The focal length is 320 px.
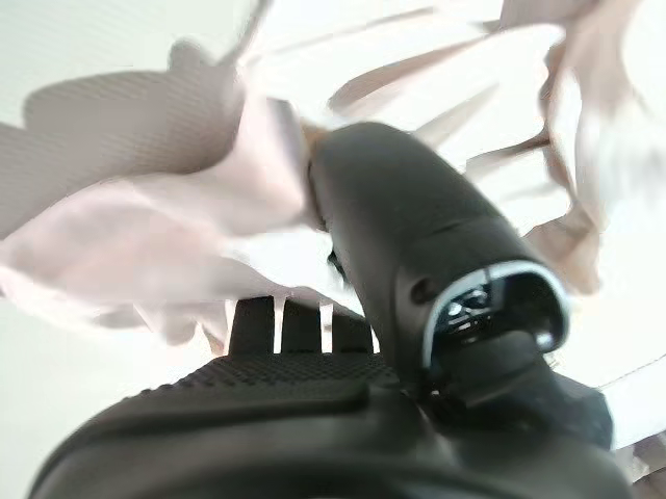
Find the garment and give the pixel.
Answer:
[155, 239]

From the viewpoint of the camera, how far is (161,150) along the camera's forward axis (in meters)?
0.16

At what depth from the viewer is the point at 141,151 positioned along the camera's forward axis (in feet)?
0.52

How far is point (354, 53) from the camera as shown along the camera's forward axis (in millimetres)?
127

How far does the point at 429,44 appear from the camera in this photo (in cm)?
12.8

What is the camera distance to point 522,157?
15.5cm

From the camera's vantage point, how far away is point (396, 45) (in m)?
0.13

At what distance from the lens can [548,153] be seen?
15.5 cm

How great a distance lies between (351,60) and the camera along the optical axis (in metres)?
0.13
